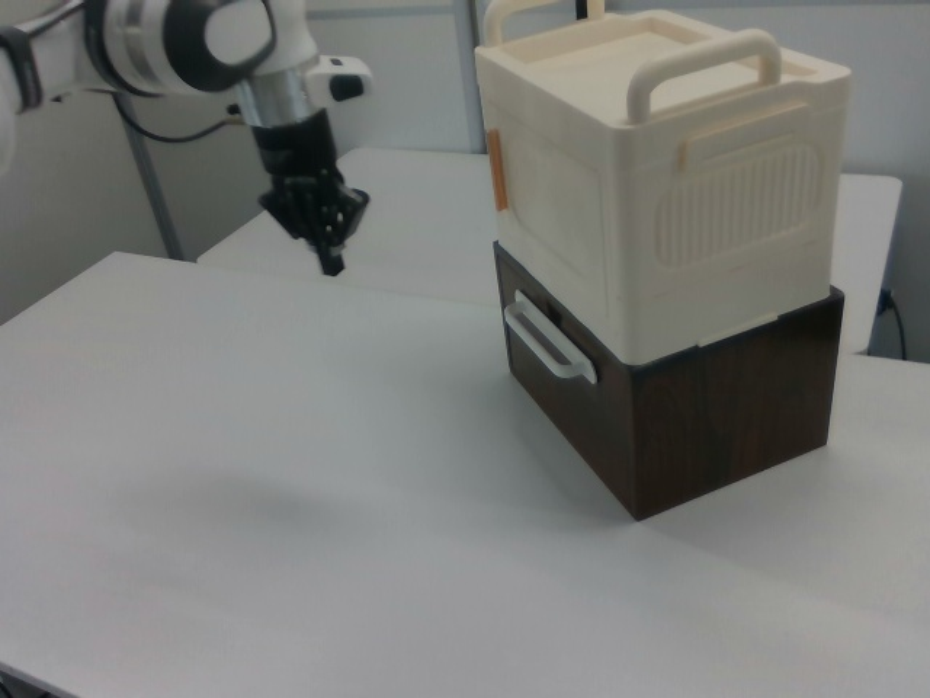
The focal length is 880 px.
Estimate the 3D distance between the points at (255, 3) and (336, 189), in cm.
19.9
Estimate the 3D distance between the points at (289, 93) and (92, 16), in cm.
17.3
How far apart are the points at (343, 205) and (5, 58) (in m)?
0.320
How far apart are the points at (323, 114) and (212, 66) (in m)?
0.160
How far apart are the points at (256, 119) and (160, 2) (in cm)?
15.0
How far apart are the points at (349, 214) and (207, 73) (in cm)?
21.0
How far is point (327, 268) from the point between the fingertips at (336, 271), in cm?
1.3
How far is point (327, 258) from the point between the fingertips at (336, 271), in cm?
2.6
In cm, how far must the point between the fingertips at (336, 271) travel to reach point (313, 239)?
4.8
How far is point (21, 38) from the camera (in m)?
0.703
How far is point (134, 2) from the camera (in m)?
0.712
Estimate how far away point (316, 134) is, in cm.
85.1
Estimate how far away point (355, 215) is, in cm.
89.3
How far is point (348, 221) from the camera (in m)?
0.893
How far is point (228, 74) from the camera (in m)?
0.736
